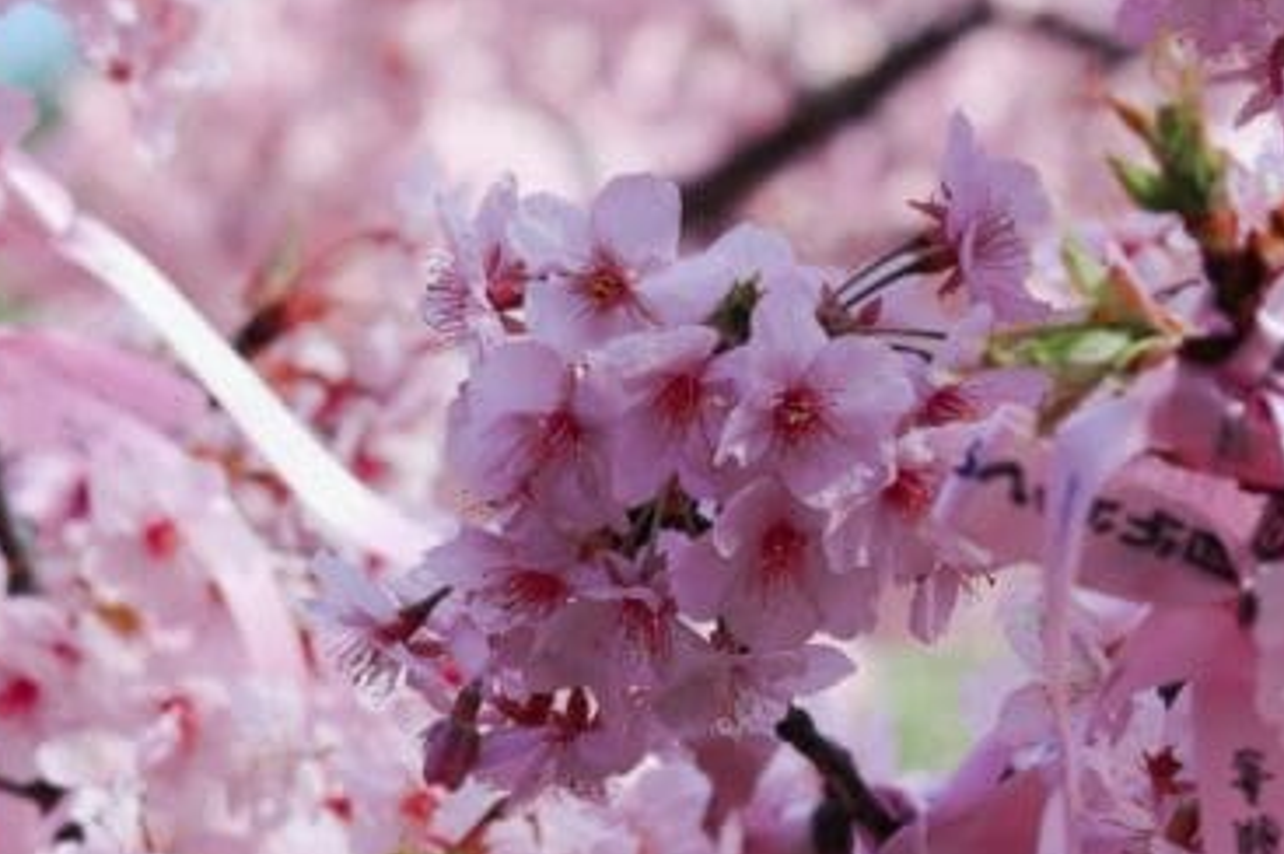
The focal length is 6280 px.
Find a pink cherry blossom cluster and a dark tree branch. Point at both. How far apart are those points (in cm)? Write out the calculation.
Pink cherry blossom cluster: at (690, 463), depth ≈ 109.0 cm
Dark tree branch: at (823, 117), depth ≈ 242.9 cm
Offset across the image ≈ 28.5 cm
Depth offset = 242.9 - 109.0 = 133.9 cm
Distance = √(offset across the image² + depth offset²) = √(28.5² + 133.9²) = 136.9 cm
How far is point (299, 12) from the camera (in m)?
2.97
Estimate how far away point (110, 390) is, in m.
1.48
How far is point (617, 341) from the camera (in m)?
1.09
